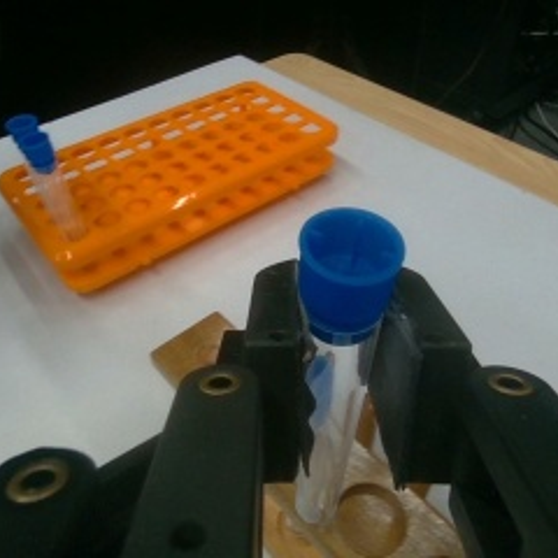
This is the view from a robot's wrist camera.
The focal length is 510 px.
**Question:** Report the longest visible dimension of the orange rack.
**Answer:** 23.9 centimetres

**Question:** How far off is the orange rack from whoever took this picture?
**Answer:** 36.5 centimetres

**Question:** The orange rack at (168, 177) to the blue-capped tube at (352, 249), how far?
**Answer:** 31.6 centimetres

